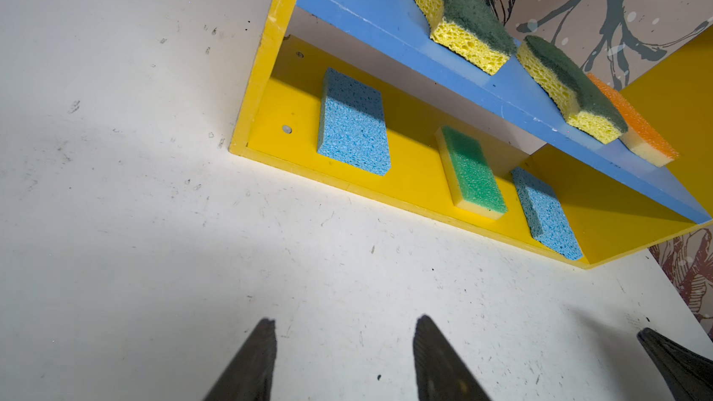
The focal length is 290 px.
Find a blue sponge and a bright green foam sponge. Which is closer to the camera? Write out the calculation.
Blue sponge: at (352, 140), depth ≈ 28.6 cm
Bright green foam sponge: at (471, 179), depth ≈ 34.2 cm
Comparison: 28.6 < 34.2
Closer to the camera: blue sponge
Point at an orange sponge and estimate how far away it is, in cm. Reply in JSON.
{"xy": [643, 140], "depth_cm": 30.0}
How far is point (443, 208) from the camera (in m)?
0.319
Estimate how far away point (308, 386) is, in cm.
17.5
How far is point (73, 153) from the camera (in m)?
0.187
